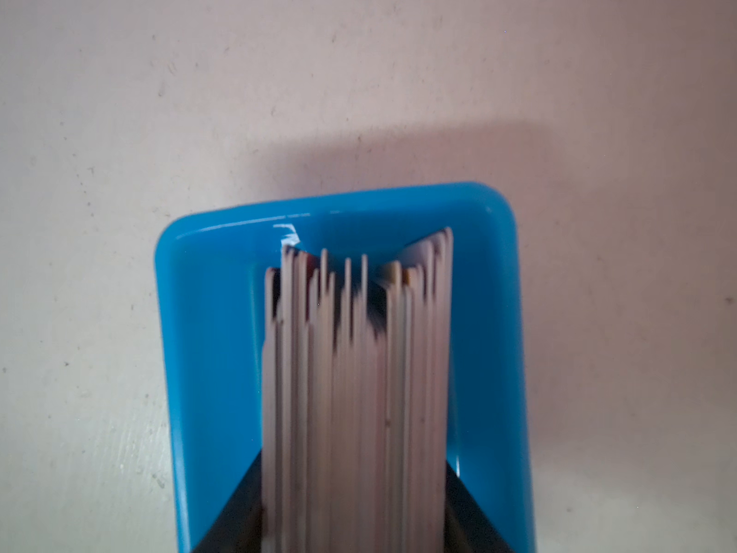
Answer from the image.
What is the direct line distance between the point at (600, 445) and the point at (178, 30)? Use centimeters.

My estimate is 21.8 centimeters.

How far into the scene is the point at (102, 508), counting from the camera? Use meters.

I'd estimate 0.131 meters.

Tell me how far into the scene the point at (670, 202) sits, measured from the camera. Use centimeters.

The point at (670, 202) sits about 11.0 centimeters away.

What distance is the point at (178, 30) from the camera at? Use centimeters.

I'd say 12.2 centimeters.

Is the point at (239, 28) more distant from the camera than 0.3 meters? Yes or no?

no

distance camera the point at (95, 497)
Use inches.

Somewhere near 5.1 inches.

